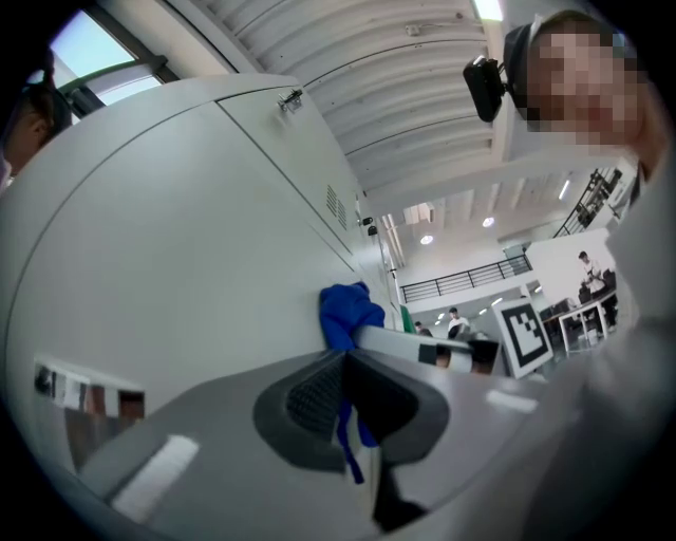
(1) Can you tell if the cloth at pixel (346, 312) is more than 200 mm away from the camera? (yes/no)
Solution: No
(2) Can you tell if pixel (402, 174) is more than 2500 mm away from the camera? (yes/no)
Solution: No
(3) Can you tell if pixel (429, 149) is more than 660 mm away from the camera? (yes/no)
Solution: Yes
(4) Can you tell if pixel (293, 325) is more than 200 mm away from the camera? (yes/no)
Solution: No
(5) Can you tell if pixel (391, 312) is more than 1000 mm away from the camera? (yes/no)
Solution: No
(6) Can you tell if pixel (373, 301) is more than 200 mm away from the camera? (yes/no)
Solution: Yes
